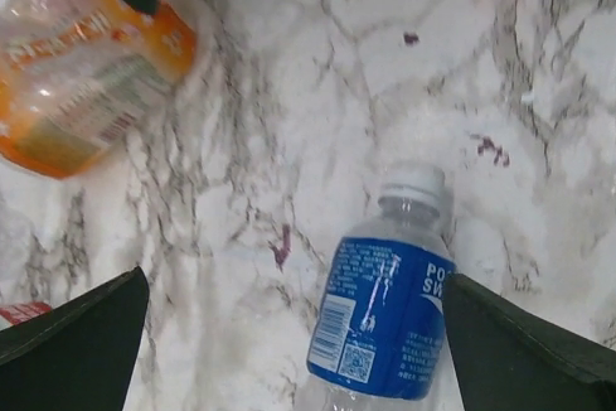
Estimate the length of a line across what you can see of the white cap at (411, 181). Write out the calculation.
Physical span ≈ 3.3 cm
Edge pixels: (385, 175), (445, 190)
Span in pixels = √((445 − 385)² + (190 − 175)²) = 62 px
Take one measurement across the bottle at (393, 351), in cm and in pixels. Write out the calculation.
Physical span ≈ 5.8 cm
Edge pixels: (314, 333), (436, 362)
Span in pixels = √((436 − 314)² + (362 − 333)²) = 125 px
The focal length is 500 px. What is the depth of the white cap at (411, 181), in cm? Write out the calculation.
Depth = focal length × physical span / span in pixels = 500 × 3.3 / 62 = 26.6 cm
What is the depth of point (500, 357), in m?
0.104
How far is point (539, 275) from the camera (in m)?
0.255
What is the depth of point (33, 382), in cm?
8.9
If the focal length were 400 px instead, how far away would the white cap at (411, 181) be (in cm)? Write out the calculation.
Depth = focal length × physical span / span in pixels = 400 × 3.3 / 62 = 21.3 cm
